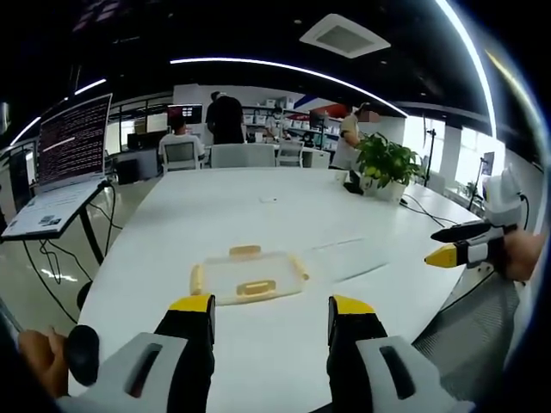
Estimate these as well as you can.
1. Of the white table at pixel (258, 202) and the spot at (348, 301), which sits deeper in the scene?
the white table at pixel (258, 202)
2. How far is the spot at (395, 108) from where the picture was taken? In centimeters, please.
449.9 cm
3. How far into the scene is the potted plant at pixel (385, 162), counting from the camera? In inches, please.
28.2 in
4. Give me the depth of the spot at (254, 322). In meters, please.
0.225 m
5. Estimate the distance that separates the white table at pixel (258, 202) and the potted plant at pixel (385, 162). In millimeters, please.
624 mm
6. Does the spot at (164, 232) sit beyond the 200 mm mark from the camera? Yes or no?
yes
